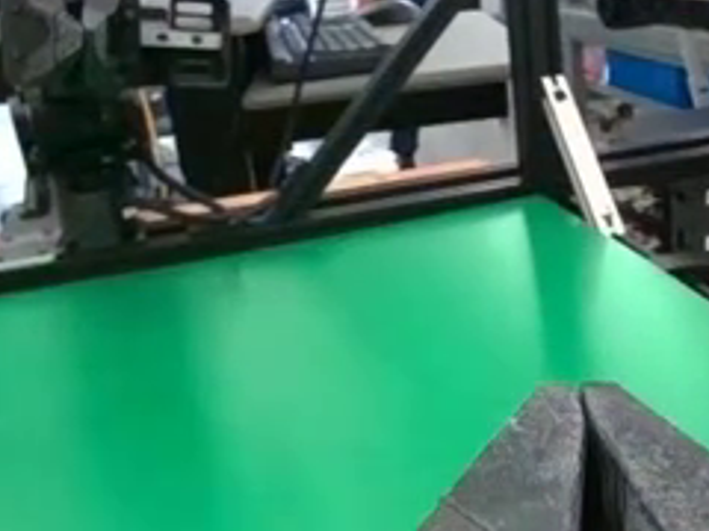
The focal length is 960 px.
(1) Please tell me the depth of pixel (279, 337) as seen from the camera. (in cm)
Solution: 60.6 centimetres
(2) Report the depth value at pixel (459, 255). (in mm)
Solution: 702 millimetres
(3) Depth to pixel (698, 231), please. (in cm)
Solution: 86.8 centimetres
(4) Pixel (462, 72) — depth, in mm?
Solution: 1044 millimetres
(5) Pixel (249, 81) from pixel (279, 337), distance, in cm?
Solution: 56.3 centimetres
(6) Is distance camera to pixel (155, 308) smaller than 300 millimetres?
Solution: no
